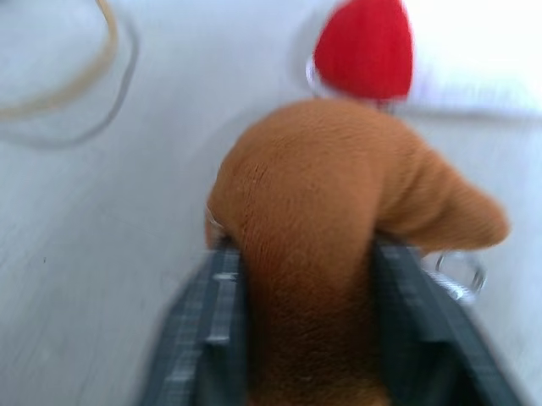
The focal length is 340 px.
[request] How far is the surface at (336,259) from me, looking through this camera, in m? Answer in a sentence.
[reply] In this image, the depth of the surface at (336,259) is roughly 0.072 m.
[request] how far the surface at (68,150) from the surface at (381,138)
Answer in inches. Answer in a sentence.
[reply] As the crow flies, the surface at (68,150) to the surface at (381,138) is 4.8 in.
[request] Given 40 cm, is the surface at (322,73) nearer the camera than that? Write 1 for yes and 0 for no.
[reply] 1
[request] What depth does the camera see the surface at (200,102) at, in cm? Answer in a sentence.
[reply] From where the picture was taken, the surface at (200,102) is about 14.7 cm away.
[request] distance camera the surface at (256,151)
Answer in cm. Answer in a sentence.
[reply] From the viewpoint of this photo, the surface at (256,151) is 8.4 cm away.
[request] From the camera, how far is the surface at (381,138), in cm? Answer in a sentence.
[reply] The camera sees the surface at (381,138) at a depth of 8.7 cm.
